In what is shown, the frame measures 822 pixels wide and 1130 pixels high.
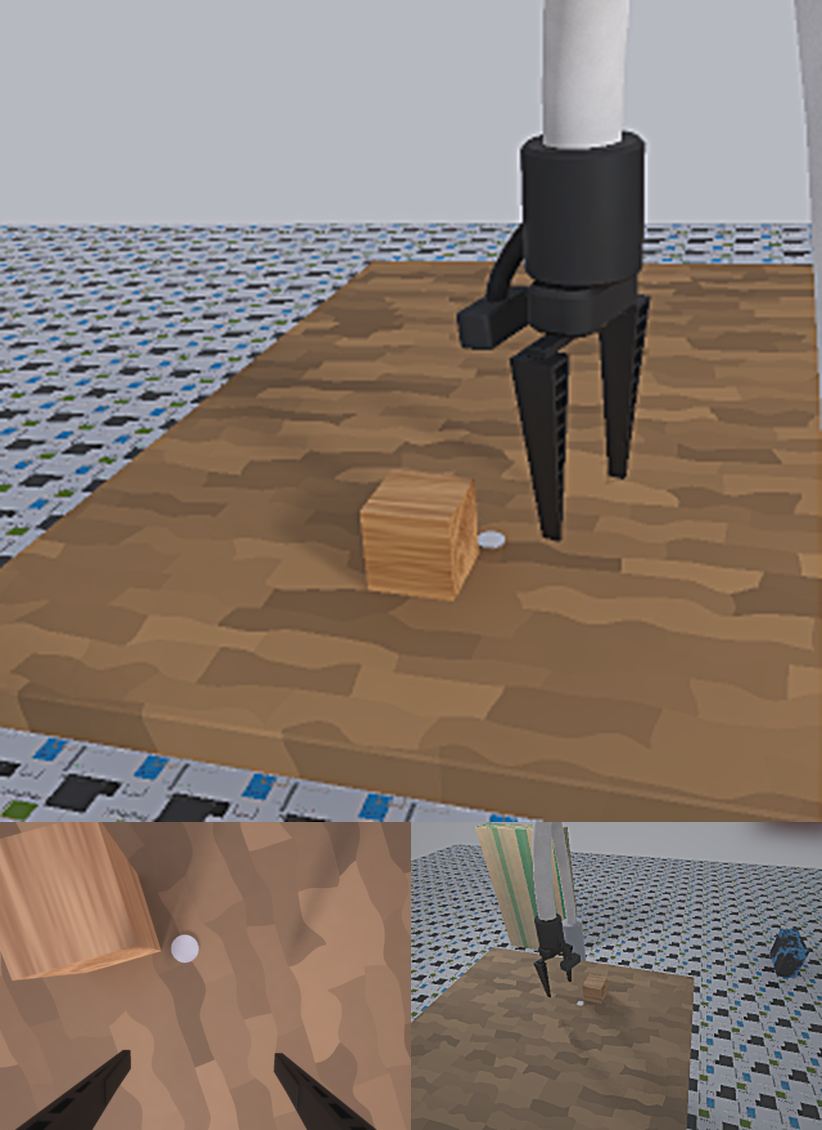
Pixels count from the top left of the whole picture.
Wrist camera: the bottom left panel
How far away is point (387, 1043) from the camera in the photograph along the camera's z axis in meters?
0.156

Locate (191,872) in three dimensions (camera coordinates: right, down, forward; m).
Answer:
(-0.010, -0.075, 0.139)

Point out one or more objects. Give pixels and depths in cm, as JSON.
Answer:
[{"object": "block", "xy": [69, 903], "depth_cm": 8.3}, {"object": "coin", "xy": [184, 949], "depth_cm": 14.1}]

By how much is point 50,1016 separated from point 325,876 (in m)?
0.230

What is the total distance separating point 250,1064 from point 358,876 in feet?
0.544

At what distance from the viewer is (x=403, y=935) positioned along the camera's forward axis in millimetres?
150

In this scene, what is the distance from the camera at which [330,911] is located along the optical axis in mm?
146

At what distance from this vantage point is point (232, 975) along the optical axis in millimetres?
146

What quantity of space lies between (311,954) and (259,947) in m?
0.041

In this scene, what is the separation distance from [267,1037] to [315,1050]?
41 mm

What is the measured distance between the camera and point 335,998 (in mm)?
151

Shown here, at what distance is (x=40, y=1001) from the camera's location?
0.142m

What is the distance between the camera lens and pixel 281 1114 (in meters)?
0.157

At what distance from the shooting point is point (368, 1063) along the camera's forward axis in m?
0.157

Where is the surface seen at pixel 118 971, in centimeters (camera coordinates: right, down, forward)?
(-6.5, -0.3, 14.3)
